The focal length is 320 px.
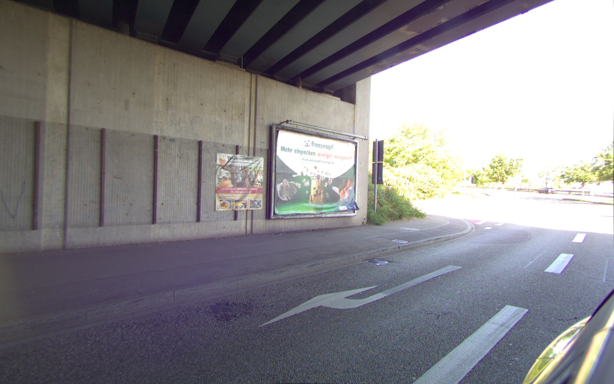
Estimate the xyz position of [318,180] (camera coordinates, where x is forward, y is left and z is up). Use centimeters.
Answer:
(1061, -53, 24)

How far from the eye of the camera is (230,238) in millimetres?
8177

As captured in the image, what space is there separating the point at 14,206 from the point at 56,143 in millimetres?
1328

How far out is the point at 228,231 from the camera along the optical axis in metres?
8.65

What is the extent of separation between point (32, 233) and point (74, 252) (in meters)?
0.84

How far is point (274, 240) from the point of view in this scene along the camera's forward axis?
8244 millimetres

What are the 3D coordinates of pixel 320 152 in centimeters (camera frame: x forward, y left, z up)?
(1069, -60, 118)

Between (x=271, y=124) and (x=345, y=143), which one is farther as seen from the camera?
(x=345, y=143)

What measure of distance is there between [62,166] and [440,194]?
5093cm

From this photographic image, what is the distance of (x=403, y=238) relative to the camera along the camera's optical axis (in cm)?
931

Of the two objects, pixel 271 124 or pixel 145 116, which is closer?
pixel 145 116

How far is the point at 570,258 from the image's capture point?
7469 millimetres

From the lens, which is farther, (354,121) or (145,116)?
(354,121)

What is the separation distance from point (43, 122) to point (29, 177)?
1054 mm

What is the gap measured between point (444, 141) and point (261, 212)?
58.5m

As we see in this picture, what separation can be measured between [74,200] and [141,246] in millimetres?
1555

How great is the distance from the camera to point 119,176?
694 cm

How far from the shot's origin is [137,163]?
715cm

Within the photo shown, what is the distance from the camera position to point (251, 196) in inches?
358

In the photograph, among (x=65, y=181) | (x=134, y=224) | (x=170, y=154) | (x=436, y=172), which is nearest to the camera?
(x=65, y=181)

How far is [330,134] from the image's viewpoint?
428 inches

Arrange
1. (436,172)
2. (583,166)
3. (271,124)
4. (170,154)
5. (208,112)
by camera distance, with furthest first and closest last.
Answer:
(583,166), (436,172), (271,124), (208,112), (170,154)

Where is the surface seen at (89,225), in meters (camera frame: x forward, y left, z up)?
(6.60, 4.44, -0.75)
